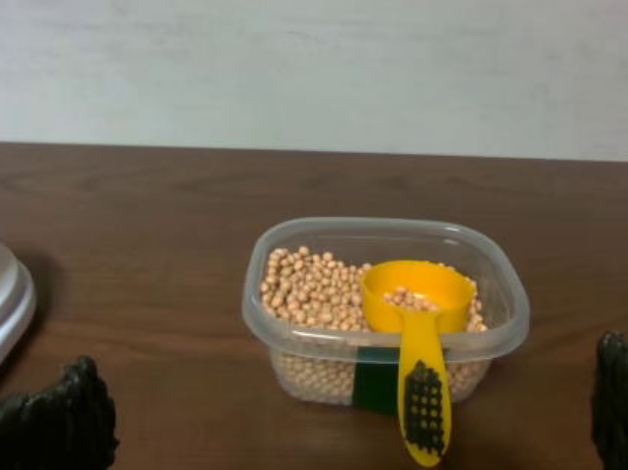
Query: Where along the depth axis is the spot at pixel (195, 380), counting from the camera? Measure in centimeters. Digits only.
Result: 30.9
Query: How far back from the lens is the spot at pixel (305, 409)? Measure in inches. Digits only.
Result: 11.5
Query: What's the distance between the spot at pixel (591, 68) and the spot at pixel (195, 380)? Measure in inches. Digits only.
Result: 22.3
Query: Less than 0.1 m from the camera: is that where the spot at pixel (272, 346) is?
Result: no
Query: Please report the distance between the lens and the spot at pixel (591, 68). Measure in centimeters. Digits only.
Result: 56.7
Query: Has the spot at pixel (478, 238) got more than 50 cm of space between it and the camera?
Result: no
